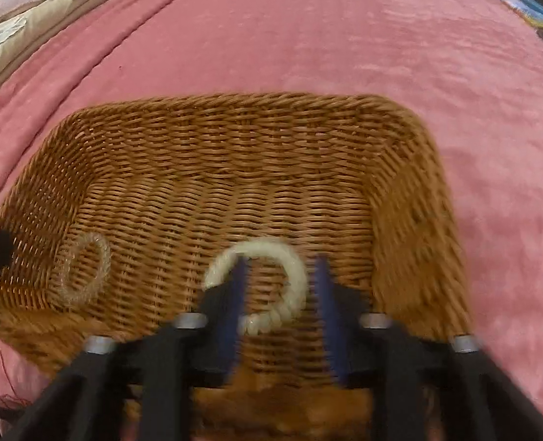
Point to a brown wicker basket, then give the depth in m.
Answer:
[235, 128], 0.196 m

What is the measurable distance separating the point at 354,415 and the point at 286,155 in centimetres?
16.0

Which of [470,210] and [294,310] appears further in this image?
[470,210]

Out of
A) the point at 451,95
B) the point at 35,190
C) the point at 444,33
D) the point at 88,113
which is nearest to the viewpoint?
the point at 35,190

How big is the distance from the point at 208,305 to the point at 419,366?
0.06 meters

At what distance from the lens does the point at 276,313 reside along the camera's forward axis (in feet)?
0.51

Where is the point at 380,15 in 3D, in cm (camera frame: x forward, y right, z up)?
(38.4, 17.7, 32.9)

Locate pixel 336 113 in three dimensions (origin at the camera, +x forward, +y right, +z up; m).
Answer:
(0.177, 0.040, 0.066)

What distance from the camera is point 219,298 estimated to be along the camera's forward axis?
94 millimetres

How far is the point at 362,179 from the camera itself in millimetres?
195

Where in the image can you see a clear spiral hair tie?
(84,269)

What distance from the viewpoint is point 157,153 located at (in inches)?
8.54

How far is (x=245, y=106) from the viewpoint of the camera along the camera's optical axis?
0.19 metres

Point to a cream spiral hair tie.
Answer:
[279,265]

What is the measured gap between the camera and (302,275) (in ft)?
0.52

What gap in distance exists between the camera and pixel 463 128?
228mm

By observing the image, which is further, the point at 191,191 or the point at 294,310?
the point at 191,191

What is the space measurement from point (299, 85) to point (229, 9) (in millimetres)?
325

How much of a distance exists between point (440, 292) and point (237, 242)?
122mm

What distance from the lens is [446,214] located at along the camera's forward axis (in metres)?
0.12
